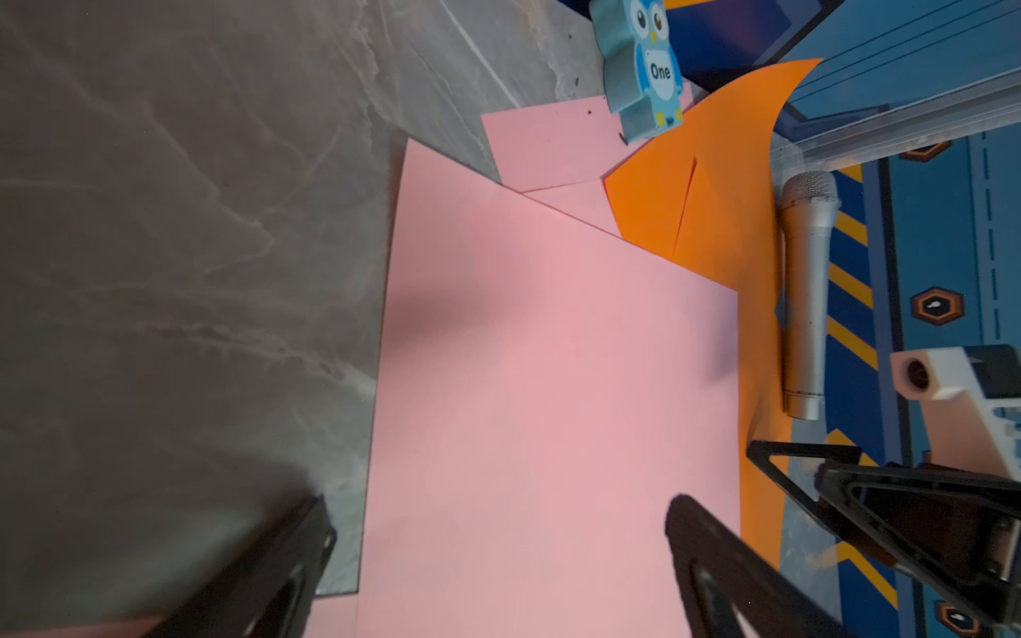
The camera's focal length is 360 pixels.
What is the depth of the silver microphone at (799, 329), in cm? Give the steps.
Actual size ~ 23.3 cm
Opposite edges: (792, 417), (812, 171)
Size in the image = sqrt((812 - 792)**2 + (417 - 171)**2) = 247 px
Distance = focal length * actual size / size in the image = 360 * 23.3 / 247 = 34.0 cm
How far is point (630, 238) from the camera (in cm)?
19.8
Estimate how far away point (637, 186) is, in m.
0.205
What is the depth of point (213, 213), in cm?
8.5
